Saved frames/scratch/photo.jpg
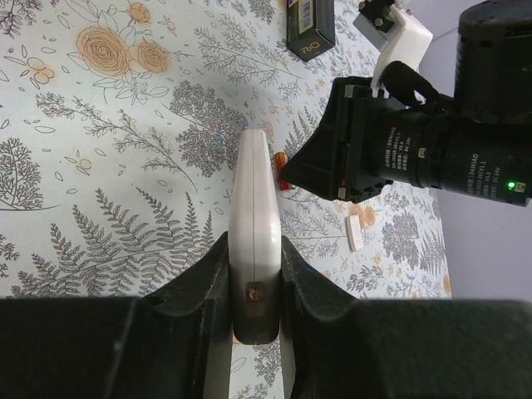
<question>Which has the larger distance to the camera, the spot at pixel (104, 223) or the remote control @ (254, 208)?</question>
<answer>spot at pixel (104, 223)</answer>
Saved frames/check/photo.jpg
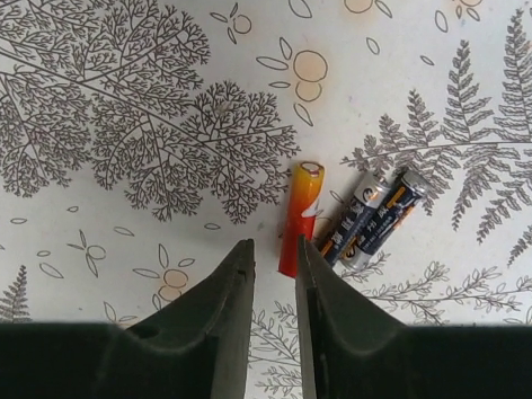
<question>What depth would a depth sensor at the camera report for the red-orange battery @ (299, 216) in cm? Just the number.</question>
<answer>15.8</answer>
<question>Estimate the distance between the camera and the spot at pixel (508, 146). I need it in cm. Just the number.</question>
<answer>15.1</answer>
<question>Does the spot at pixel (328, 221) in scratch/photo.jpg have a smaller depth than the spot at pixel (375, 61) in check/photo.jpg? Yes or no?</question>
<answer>no</answer>
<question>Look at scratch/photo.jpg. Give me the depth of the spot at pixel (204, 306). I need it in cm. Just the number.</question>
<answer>6.9</answer>
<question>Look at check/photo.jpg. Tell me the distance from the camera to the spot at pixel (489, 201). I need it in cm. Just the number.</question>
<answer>16.1</answer>
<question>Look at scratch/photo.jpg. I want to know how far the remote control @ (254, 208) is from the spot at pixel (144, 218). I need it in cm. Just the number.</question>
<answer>16.6</answer>
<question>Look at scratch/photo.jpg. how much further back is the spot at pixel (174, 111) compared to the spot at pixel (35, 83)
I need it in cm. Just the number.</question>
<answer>7.2</answer>
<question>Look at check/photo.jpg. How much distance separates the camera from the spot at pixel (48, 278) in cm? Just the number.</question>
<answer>17.6</answer>
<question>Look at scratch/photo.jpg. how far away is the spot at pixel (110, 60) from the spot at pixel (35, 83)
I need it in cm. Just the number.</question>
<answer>5.9</answer>
